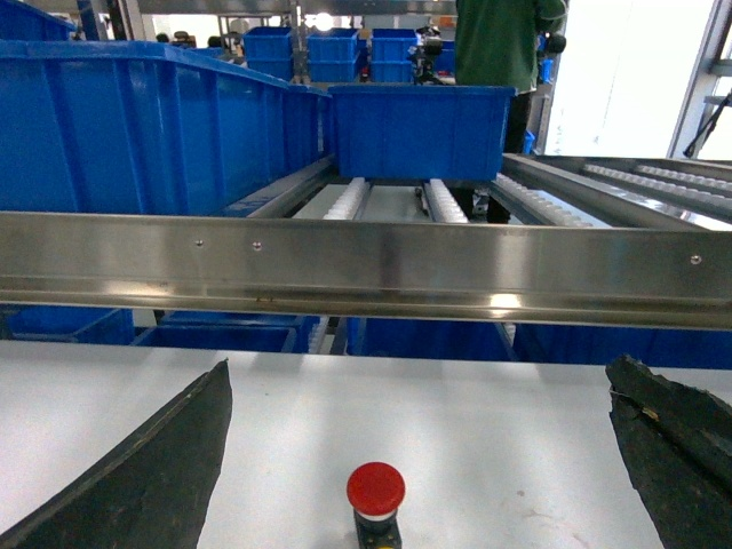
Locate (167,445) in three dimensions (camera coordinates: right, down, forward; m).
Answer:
(-0.035, 0.028, 0.078)

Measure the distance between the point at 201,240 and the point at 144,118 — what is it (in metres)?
0.121

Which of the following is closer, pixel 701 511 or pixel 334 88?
pixel 701 511

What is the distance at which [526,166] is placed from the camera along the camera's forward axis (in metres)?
1.070

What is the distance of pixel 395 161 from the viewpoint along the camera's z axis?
35.94 inches

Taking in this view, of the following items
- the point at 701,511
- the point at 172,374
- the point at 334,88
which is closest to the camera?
the point at 701,511

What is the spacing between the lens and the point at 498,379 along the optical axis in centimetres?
50.0

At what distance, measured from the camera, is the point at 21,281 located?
0.465 metres

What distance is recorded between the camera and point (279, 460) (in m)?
0.403

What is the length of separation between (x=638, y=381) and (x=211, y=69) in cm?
51.8

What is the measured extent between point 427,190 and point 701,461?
79.3 centimetres

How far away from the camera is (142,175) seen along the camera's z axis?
43.5 cm

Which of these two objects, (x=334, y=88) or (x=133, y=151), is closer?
(x=133, y=151)

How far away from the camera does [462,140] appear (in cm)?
88.8

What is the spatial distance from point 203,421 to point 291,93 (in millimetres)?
847

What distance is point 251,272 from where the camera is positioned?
0.442m

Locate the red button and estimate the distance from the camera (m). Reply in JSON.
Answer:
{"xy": [376, 491], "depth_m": 0.295}

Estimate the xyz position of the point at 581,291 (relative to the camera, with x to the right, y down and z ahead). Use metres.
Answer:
(0.196, 0.007, 0.436)
